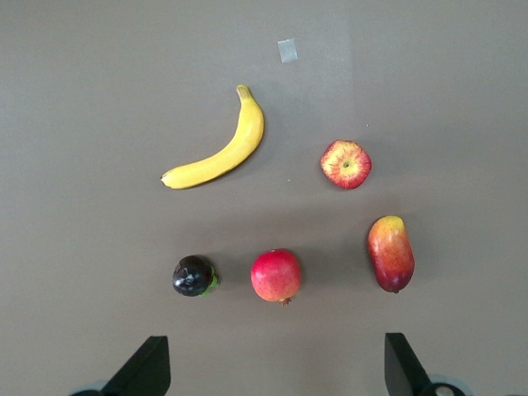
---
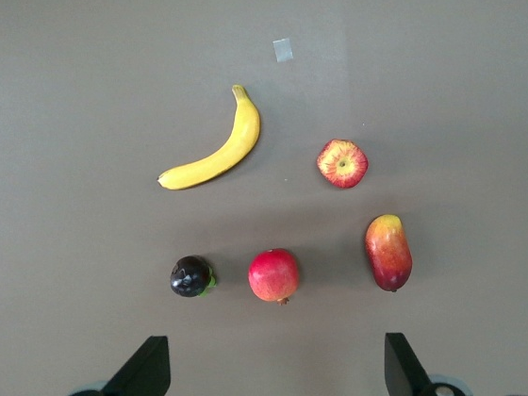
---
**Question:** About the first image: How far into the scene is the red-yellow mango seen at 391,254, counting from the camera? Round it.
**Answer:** 55 centimetres

